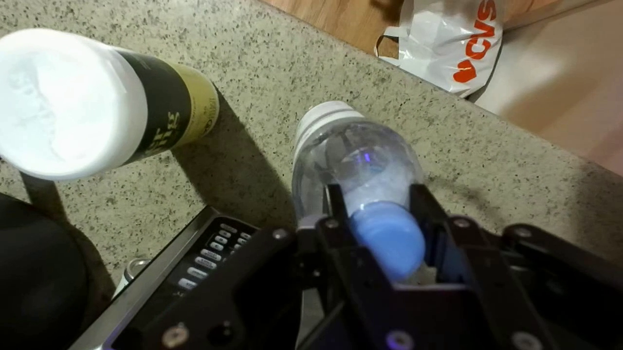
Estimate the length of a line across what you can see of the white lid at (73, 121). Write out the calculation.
Actual size ≈ 7.9 cm
Edges: (73, 34), (73, 178)
Apparent size = 178 − 34 = 144 px
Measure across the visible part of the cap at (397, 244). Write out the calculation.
Actual size ≈ 3.2 cm
Edges: (366, 205), (416, 267)
Apparent size = √((416 − 366)² + (267 − 205)²) = 80 px
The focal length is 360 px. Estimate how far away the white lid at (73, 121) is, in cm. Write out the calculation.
Depth = focal length × actual size ÷ apparent size = 360 × 7.9 ÷ 144 = 19.8 cm
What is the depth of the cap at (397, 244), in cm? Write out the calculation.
Depth = focal length × actual size ÷ apparent size = 360 × 3.2 ÷ 80 = 14.4 cm
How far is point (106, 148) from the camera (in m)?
0.200
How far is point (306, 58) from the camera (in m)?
0.397
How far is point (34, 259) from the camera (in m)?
0.356
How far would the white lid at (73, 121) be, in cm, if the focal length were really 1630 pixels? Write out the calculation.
Depth = focal length × actual size ÷ apparent size = 1630 × 7.9 ÷ 144 = 89.4 cm
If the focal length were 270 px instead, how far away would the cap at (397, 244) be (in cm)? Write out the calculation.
Depth = focal length × actual size ÷ apparent size = 270 × 3.2 ÷ 80 = 10.8 cm
